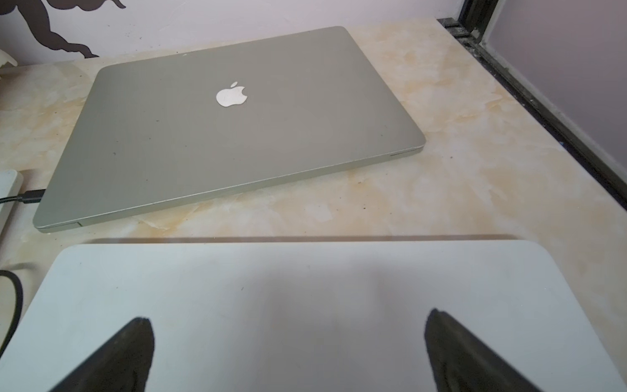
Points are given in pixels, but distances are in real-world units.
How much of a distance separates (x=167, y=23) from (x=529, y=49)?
1.542ft

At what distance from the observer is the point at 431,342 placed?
0.10 m

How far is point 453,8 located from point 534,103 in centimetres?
18.1

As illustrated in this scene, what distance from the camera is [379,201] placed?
21.7cm

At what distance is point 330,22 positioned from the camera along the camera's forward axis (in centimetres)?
39.5

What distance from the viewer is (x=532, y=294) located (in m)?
0.17

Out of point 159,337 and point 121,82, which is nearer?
point 159,337

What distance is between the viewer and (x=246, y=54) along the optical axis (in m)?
0.32

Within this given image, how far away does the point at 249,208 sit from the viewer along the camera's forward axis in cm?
21.3

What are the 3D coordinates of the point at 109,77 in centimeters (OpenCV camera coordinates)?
(-23.8, -12.9, 29.8)

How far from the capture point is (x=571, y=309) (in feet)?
0.55

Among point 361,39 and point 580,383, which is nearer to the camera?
point 580,383

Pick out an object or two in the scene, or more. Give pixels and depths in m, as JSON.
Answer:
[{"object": "white laptop", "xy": [239, 131], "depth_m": 0.242}, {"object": "charger plug", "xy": [31, 195], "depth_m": 0.207}]

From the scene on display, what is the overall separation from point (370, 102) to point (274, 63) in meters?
0.12

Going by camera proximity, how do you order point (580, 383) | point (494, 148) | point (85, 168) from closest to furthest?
1. point (580, 383)
2. point (85, 168)
3. point (494, 148)

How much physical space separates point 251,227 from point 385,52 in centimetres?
26.4

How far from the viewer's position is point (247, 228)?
0.20 metres

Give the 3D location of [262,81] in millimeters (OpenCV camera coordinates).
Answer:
(-55, -113, 285)
